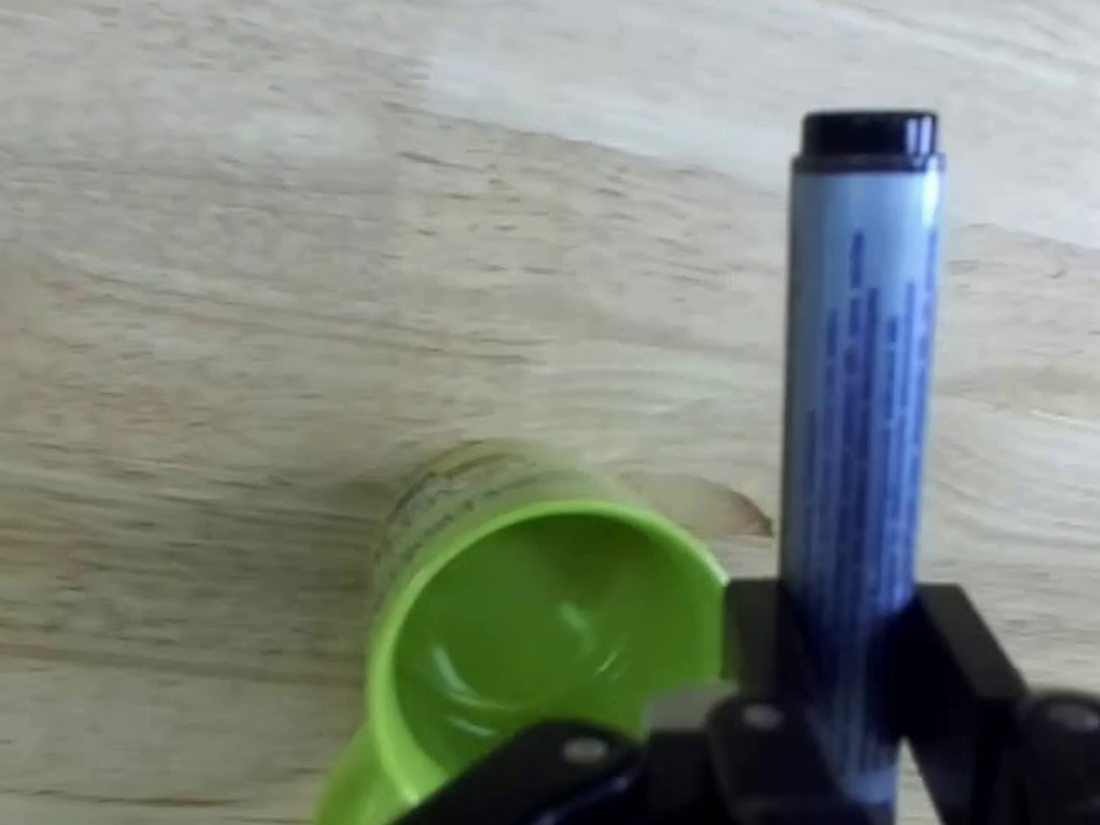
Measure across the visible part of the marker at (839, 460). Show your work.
True span ~ 1.8 cm
Opposite edges: (783, 457), (922, 465)
Span in pixels = sqrt((922 - 783)**2 + (465 - 457)**2) = 139 px
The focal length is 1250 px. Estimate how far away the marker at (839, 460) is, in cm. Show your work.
Depth = focal length * true span / span in pixels = 1250 * 1.8 / 139 = 16.2 cm
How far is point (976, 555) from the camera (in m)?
0.397
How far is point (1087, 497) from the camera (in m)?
0.402
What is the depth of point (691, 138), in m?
0.349
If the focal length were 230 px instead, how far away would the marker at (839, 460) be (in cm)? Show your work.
Depth = focal length * true span / span in pixels = 230 * 1.8 / 139 = 3.0 cm
